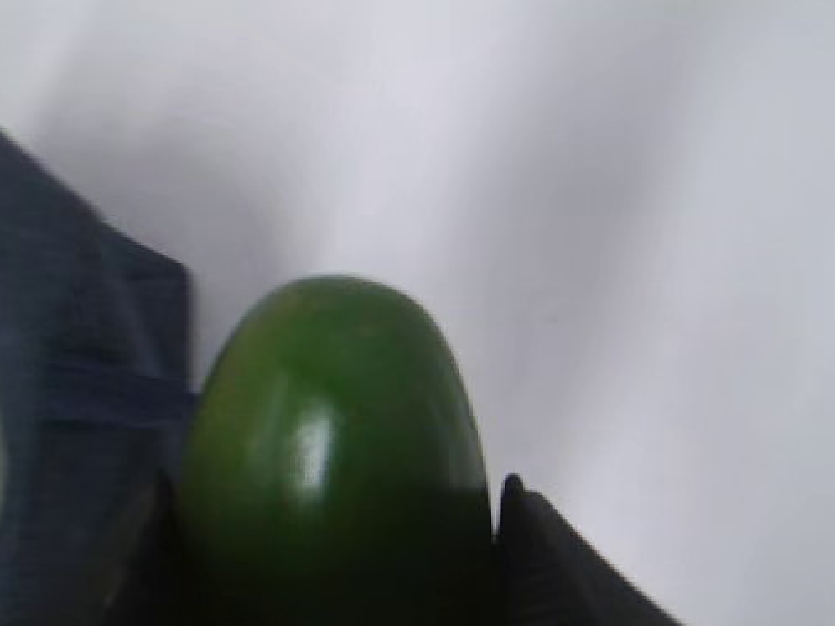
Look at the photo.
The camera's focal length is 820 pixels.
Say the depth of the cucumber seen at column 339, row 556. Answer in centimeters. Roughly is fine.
Roughly 10 centimetres.
